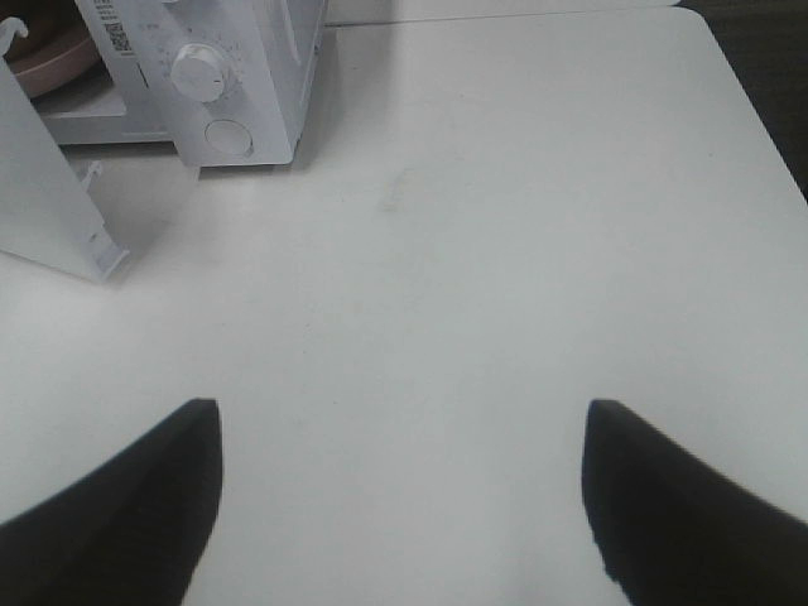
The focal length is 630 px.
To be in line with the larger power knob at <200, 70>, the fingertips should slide 133 mm left.
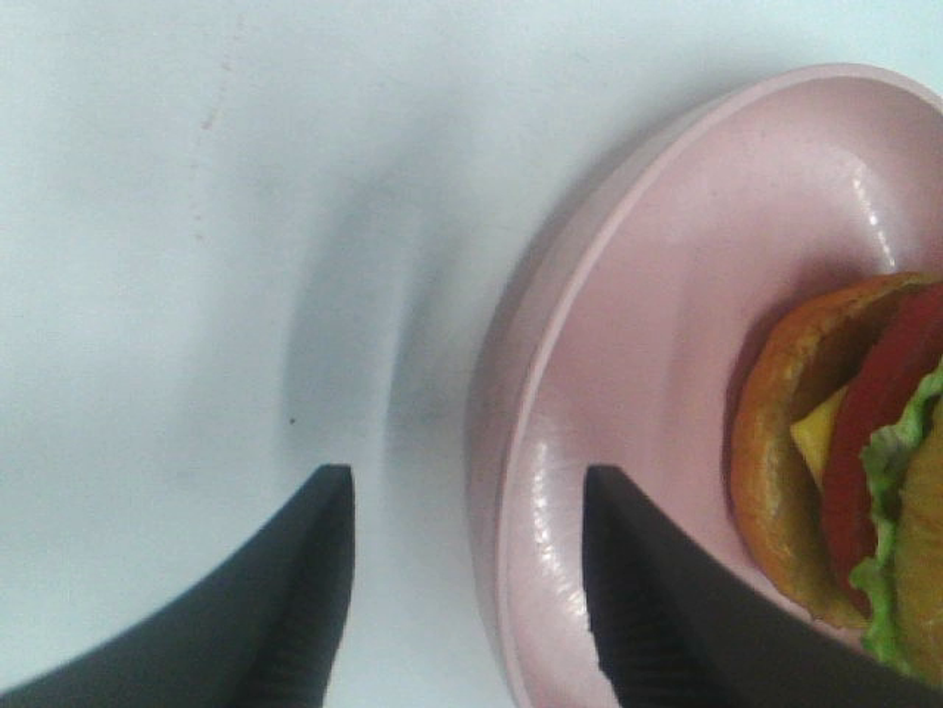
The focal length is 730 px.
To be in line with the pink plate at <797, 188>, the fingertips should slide 97 mm right.
